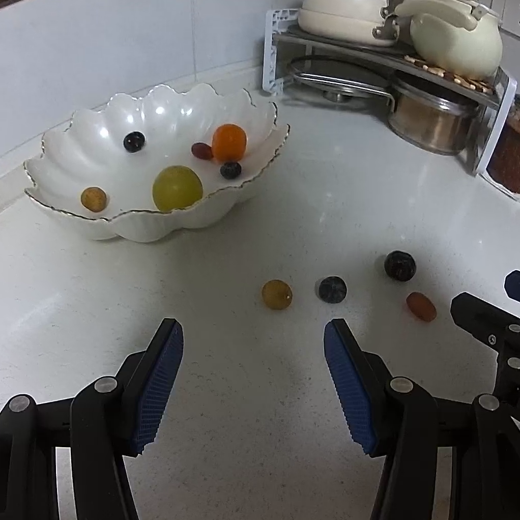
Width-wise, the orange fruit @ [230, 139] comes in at 3.9 cm.
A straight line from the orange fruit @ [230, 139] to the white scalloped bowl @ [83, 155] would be 19.2 cm long.
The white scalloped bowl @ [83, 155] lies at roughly 34.7 cm from the camera.
